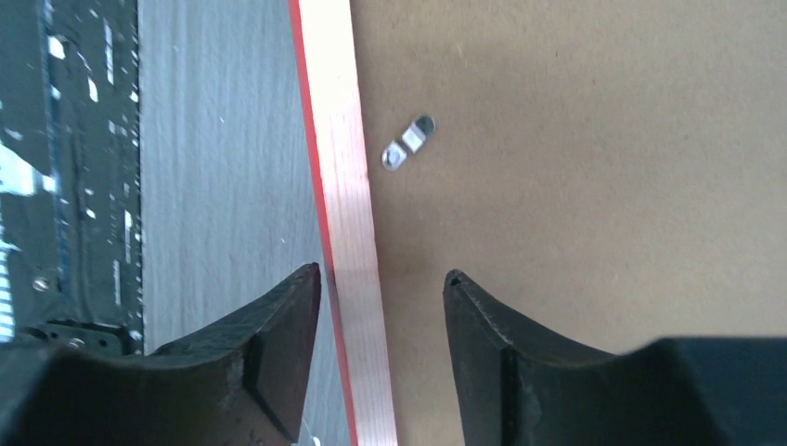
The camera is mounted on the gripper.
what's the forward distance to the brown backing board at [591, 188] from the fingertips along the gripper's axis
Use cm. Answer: 3.2 cm.
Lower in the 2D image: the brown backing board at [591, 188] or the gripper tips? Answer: The gripper tips.
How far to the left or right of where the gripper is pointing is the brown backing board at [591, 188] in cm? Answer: 8.4 cm to the right.
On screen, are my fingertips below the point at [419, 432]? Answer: No.
